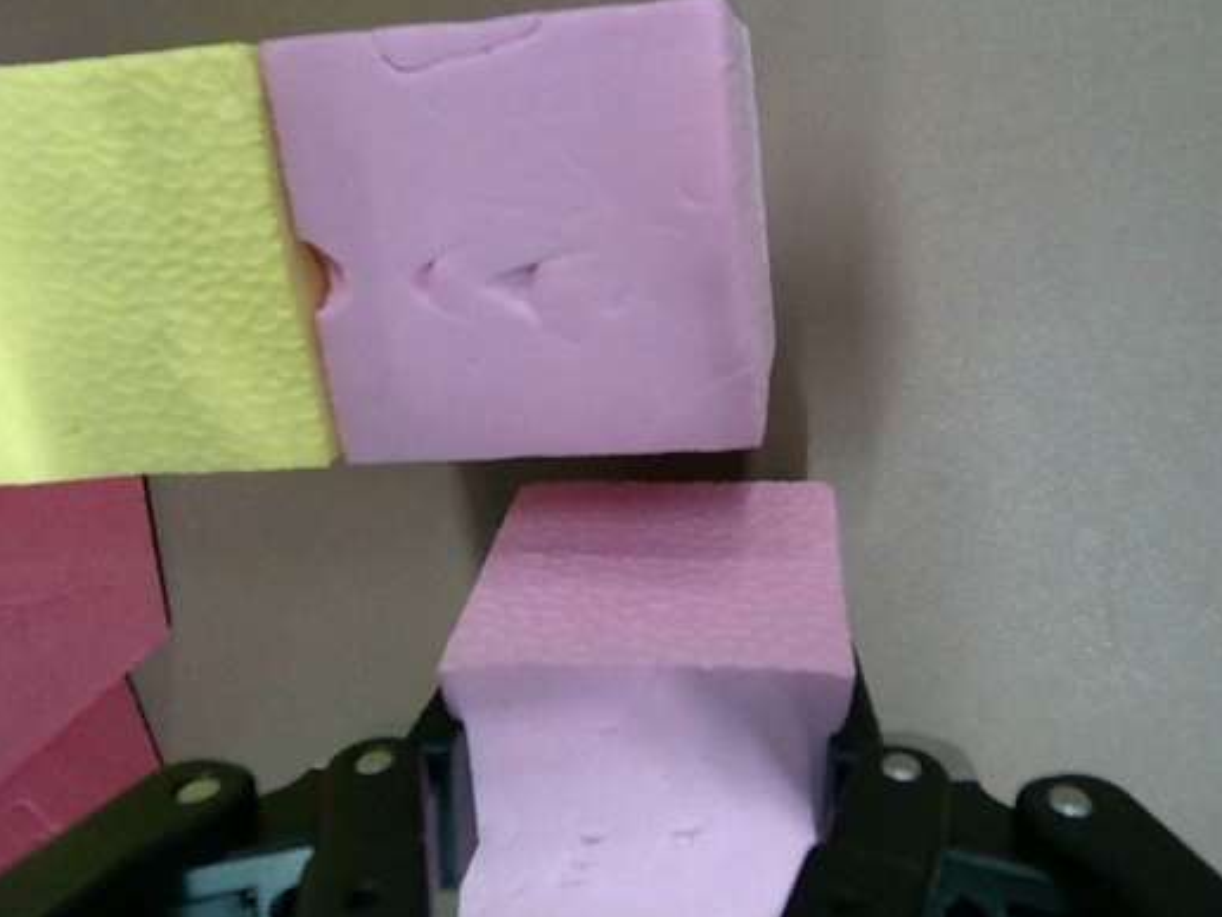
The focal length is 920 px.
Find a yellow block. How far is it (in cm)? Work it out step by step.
Position in the image: (136, 292)
Edge pixels: (122, 58), (146, 472)
Apparent size = √((146 - 122)² + (472 - 58)²) = 415 px
Actual size ≈ 5.8 cm
Depth = focal length · actual size / apparent size = 920 · 5.8 / 415 = 12.9 cm
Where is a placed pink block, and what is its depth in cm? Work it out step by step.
Position in the image: (526, 193)
Edge pixels: (502, 19), (547, 453)
Apparent size = √((547 - 502)² + (453 - 19)²) = 436 px
Actual size ≈ 5.8 cm
Depth = focal length · actual size / apparent size = 920 · 5.8 / 436 = 12.2 cm
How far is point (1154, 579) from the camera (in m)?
0.186
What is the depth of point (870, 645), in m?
0.198
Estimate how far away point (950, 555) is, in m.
0.190
